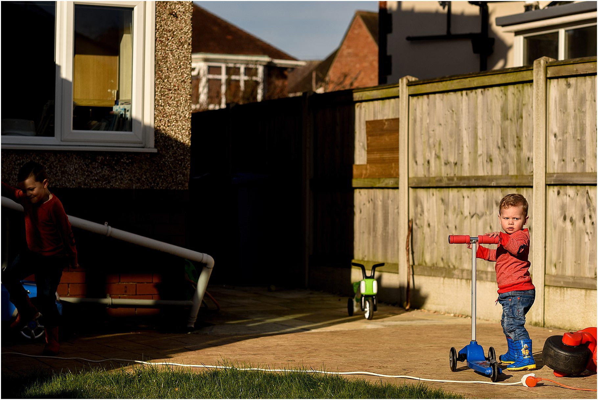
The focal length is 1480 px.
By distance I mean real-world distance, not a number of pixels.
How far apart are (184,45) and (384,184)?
14.8 feet

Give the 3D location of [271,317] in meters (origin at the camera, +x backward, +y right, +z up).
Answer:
(-16.75, -0.31, -1.33)

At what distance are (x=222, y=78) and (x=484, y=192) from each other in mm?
55945

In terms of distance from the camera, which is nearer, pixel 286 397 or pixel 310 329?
pixel 286 397

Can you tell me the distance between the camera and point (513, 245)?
10.8 metres

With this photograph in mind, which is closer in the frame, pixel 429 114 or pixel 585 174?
pixel 585 174

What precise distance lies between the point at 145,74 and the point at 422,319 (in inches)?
169

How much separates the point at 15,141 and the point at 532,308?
569cm

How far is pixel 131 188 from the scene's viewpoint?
15414mm

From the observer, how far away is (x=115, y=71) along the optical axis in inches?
611

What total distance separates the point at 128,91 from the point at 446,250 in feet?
15.0

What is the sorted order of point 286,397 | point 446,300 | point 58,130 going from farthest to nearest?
1. point 446,300
2. point 58,130
3. point 286,397

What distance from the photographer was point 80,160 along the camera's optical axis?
15.0m

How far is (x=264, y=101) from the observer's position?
80.0ft

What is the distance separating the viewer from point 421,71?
33000mm

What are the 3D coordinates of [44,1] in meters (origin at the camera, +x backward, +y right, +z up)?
(-14.95, -2.58, 2.01)

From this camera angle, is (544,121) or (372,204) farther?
(372,204)

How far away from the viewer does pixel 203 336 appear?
1398 centimetres

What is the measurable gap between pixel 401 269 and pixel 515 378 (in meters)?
7.99

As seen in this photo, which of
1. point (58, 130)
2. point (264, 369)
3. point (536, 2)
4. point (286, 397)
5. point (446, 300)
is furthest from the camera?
point (536, 2)

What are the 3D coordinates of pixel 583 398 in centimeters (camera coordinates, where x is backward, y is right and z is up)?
(-950, 183, -127)

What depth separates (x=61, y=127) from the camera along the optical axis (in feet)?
48.8

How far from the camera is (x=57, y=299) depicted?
541 inches
